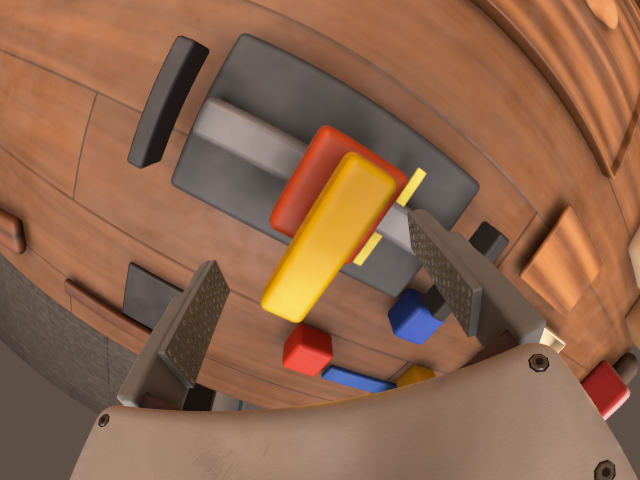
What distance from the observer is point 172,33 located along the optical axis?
0.568 feet

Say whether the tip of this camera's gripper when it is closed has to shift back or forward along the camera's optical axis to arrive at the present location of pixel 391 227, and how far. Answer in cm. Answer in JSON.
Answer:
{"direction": "forward", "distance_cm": 5.9}

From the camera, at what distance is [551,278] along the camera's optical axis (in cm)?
27.1

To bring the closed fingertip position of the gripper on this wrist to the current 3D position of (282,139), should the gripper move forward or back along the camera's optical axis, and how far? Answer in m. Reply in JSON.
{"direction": "forward", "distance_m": 0.030}

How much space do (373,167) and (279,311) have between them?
0.093 m

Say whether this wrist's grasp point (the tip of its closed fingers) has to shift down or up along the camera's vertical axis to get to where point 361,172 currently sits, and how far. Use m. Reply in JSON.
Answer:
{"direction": "up", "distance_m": 0.038}

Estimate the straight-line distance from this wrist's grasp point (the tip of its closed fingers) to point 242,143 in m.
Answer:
0.092

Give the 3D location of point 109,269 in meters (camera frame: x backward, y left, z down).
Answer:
(-0.273, 0.260, 0.036)

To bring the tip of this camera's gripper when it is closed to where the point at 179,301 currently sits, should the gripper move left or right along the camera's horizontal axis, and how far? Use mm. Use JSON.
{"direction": "left", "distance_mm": 59}

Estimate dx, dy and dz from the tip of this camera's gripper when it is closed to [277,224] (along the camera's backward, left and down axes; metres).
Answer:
(-0.016, 0.021, -0.017)

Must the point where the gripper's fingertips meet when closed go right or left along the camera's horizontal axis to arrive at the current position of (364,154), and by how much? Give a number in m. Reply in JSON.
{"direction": "right", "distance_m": 0.028}

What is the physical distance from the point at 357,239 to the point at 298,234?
0.030 meters

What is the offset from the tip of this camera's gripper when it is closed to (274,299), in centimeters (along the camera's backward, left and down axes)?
(-0.3, 2.1, 2.5)

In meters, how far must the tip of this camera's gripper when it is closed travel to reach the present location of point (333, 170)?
0.047

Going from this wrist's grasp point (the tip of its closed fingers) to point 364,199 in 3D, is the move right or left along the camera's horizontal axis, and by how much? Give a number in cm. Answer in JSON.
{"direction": "right", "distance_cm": 2.4}

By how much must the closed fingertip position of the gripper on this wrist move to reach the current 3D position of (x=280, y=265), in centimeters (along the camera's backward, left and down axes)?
(-0.2, 1.7, 0.6)

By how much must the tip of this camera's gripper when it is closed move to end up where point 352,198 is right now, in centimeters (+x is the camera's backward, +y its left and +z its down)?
(2.0, -1.9, -2.7)

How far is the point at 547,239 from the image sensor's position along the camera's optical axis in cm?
24.9

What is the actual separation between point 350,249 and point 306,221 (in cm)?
2.6

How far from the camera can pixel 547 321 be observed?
0.342 meters
